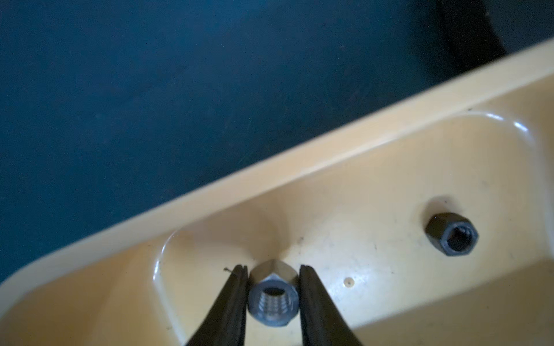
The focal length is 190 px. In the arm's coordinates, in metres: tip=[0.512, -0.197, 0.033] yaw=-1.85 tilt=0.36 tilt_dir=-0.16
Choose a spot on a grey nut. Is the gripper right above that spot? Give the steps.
Grey nut: pixel (273, 302)
Spot straight below the gripper: (274, 277)
Offset right in the image: about 0.000 m
Offset up in the image: about -0.004 m
Image right, in the arm's axes = (cos(yaw), sin(yaw)) = (cos(-1.85), sin(-1.85)) = (-0.276, -0.961)
Image up, in the arm's axes = (-sin(yaw), cos(yaw)) = (0.961, -0.276)
Move = offset right * image right + offset up * image up = 0.000 * (-0.276, -0.961) + (-0.004) * (0.961, -0.276) = (-0.004, 0.001) m
New position = tip + move = (0.512, -0.197) + (-0.004, 0.001) = (0.508, -0.196) m
Distance to move = sqrt((-0.004)^2 + 0.001^2) = 0.004 m
Lined up (within 0.02 m)? 0.004 < 0.02, so yes
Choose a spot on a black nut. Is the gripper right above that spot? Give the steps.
Black nut: pixel (452, 233)
Spot straight below the gripper: (274, 277)
Offset right in the image: about 0.089 m
Offset up in the image: about 0.018 m
Image right, in the arm's axes = (cos(yaw), sin(yaw)) = (cos(-1.85), sin(-1.85)) = (-0.276, -0.961)
Image up, in the arm's axes = (-sin(yaw), cos(yaw)) = (0.961, -0.276)
Move = offset right * image right + offset up * image up = 0.089 * (-0.276, -0.961) + 0.018 * (0.961, -0.276) = (-0.007, -0.090) m
New position = tip + move = (0.512, -0.197) + (-0.007, -0.090) = (0.505, -0.287) m
Distance to move = sqrt((-0.007)^2 + (-0.090)^2) = 0.090 m
Lined up (within 0.02 m)? 0.090 >= 0.02, so no
